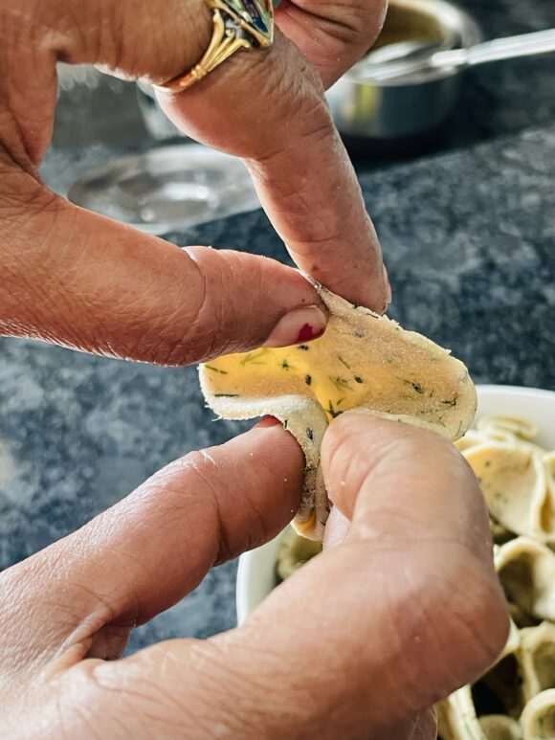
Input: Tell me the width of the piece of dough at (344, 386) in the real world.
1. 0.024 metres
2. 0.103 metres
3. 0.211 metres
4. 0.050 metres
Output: 4
